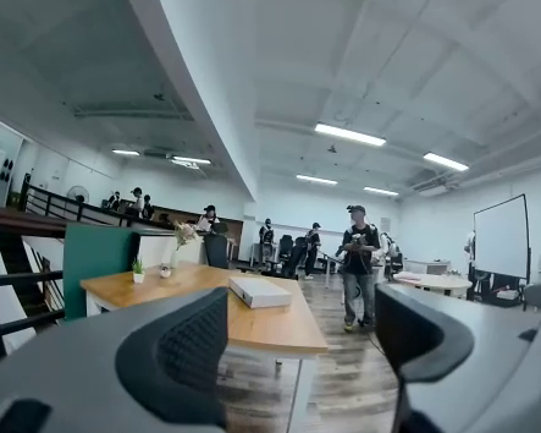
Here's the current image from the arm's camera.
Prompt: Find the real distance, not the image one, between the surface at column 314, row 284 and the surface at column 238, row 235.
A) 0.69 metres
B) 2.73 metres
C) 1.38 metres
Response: B

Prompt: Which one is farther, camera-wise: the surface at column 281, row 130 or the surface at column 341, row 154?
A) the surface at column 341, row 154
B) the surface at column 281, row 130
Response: A

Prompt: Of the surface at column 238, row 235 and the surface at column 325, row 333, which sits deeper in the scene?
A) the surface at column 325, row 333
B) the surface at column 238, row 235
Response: B

